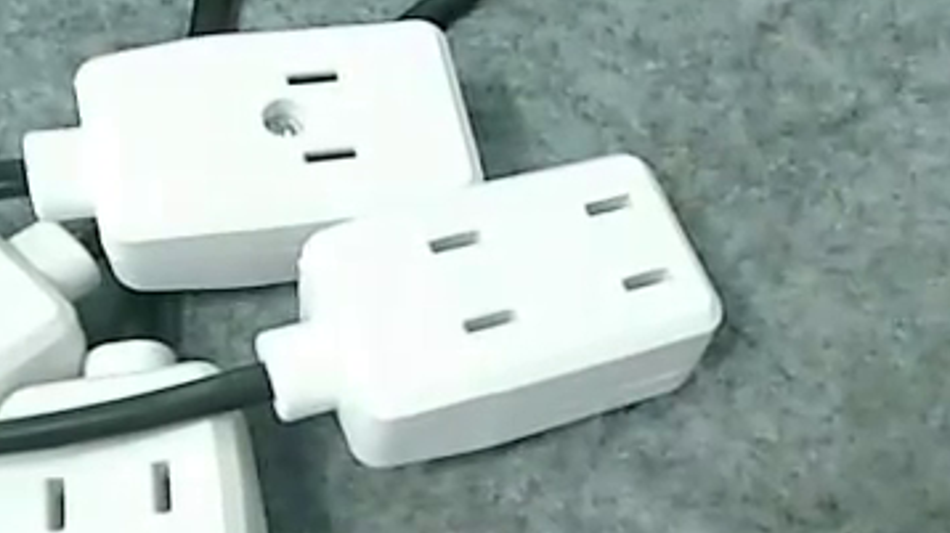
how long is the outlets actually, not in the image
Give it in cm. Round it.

6

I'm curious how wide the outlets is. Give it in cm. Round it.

3

